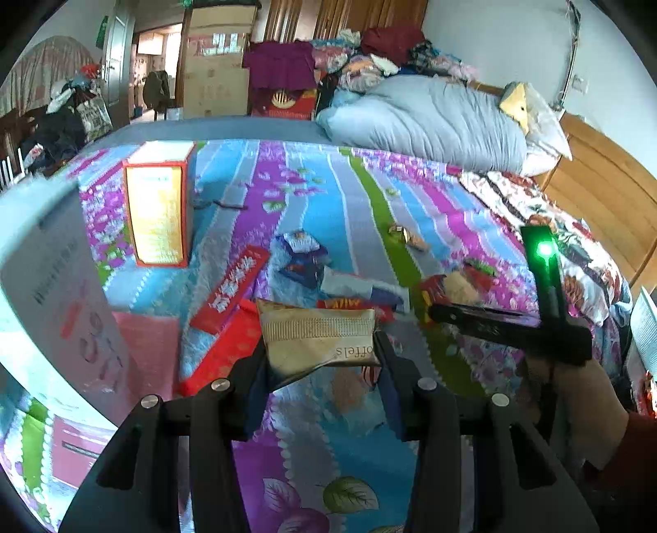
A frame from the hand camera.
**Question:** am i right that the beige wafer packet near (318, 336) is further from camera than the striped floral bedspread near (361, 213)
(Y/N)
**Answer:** N

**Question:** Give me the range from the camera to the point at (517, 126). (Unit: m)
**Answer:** ~0.689 metres

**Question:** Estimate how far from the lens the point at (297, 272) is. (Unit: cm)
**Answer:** ~29.4 centimetres

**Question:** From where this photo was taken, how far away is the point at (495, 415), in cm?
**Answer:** ~5.5 centimetres

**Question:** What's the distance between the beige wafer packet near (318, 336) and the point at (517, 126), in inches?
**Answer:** ~46.2 inches

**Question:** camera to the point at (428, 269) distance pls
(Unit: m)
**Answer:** ~0.374 metres

